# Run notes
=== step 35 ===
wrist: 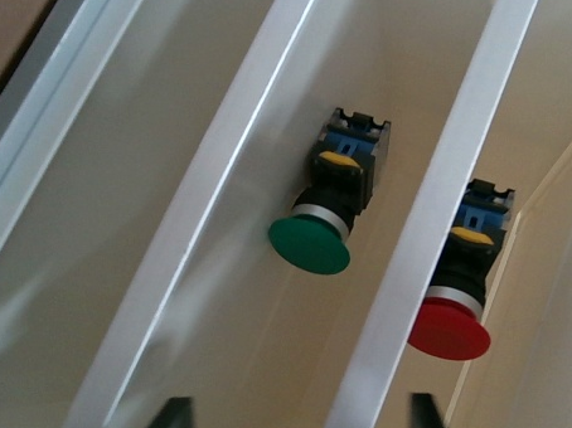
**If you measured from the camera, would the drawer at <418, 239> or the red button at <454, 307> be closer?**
The drawer.

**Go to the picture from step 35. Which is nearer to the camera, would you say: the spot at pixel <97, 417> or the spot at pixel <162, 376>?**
The spot at pixel <97, 417>.

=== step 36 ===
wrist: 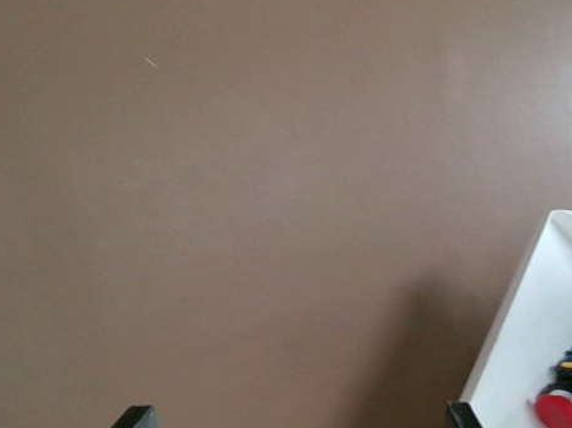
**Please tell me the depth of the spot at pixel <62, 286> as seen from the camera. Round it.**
15in.

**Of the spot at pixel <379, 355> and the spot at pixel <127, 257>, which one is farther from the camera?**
The spot at pixel <379, 355>.

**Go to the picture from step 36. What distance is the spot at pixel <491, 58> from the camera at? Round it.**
24in.

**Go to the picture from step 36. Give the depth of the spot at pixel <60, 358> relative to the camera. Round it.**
15in.

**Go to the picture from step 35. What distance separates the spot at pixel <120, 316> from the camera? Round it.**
6in.

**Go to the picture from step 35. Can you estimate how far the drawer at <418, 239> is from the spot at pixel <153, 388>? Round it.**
4in.

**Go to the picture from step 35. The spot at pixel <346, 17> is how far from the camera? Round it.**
8in.

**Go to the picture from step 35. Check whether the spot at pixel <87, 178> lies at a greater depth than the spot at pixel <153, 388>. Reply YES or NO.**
YES.

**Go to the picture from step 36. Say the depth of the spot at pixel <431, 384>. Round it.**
20in.

